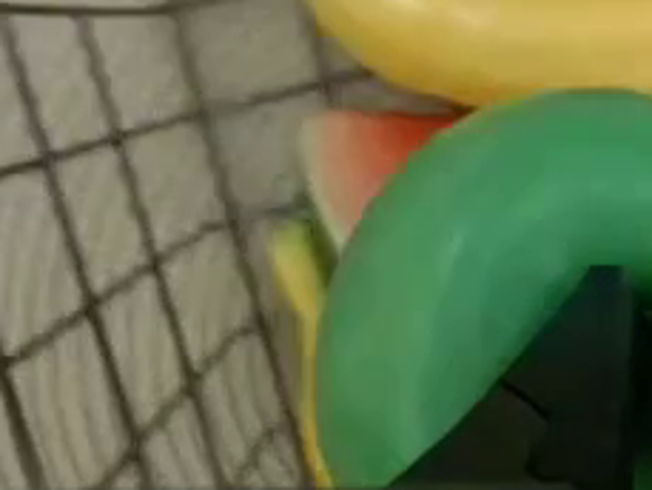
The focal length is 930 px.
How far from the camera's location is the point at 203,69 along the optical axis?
0.727 ft

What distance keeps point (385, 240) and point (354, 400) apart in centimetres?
1.9

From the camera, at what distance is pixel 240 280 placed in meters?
0.231

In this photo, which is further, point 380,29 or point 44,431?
point 44,431

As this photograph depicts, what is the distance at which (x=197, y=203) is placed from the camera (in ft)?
0.747

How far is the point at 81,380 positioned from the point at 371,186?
90 millimetres

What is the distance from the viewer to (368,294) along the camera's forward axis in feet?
0.373

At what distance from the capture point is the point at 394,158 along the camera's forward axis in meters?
0.189

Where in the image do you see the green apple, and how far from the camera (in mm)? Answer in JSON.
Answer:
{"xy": [590, 183], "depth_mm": 107}

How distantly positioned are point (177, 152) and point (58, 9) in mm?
40

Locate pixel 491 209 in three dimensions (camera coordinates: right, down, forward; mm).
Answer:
(19, -4, 108)

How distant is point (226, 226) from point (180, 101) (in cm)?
3.1

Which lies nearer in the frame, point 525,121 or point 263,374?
point 525,121

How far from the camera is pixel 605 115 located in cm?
11.0

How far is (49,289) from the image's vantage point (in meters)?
0.233

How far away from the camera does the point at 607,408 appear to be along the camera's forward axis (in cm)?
6.8

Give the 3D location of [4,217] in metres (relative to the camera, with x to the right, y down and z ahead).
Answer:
(-0.070, -0.007, 0.231)

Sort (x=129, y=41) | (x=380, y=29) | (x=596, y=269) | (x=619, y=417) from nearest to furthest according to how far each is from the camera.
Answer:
(x=619, y=417), (x=596, y=269), (x=380, y=29), (x=129, y=41)
